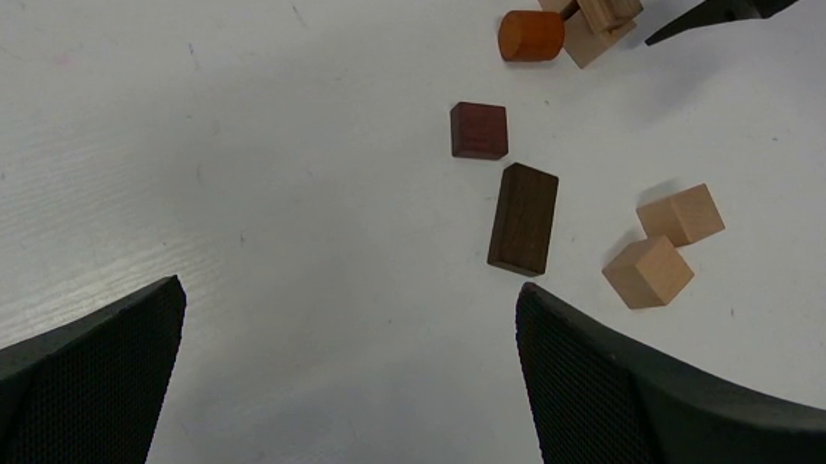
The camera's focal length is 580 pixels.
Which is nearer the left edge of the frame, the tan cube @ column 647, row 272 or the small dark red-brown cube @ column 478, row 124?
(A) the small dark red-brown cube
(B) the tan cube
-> A
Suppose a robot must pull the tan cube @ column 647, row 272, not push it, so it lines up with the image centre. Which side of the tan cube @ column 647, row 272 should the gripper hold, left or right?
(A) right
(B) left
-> B
